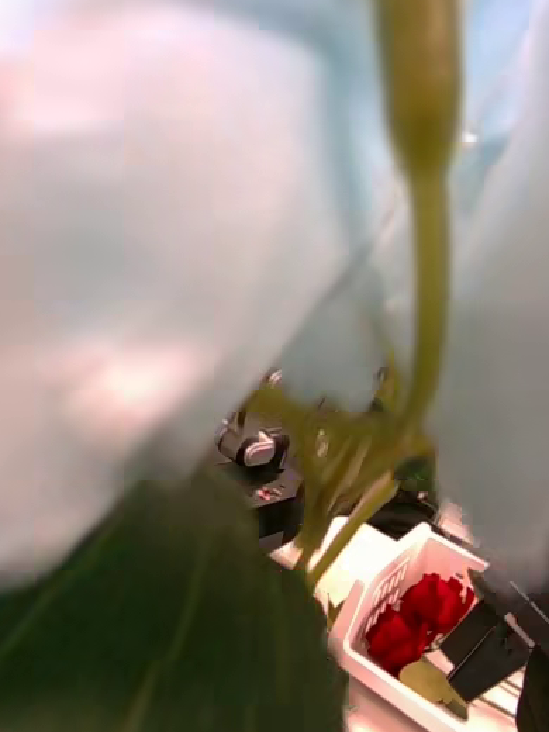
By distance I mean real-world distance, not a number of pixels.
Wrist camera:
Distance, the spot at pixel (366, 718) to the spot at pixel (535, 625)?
0.302 m
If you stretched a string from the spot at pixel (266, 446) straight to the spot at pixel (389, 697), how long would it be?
1.939 m
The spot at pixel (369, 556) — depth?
0.925 m
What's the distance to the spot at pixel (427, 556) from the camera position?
0.804 m
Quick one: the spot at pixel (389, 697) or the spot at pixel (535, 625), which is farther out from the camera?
The spot at pixel (389, 697)
